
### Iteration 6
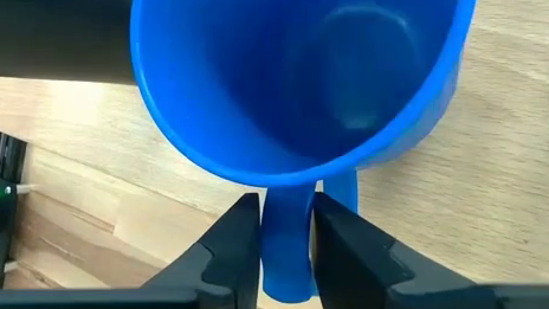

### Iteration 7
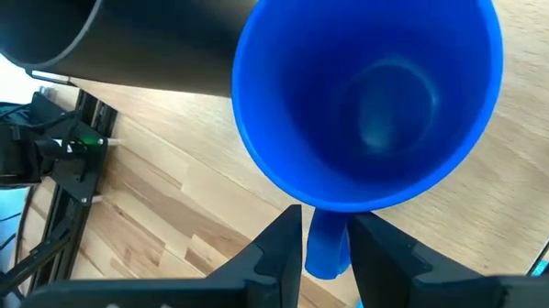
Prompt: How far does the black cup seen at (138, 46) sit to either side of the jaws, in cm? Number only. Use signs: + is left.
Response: 6.6

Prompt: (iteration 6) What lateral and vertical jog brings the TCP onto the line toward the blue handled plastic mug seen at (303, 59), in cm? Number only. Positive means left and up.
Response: -1.1, 3.2

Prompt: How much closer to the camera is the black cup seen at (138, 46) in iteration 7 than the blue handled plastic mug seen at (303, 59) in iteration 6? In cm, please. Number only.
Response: 5.5

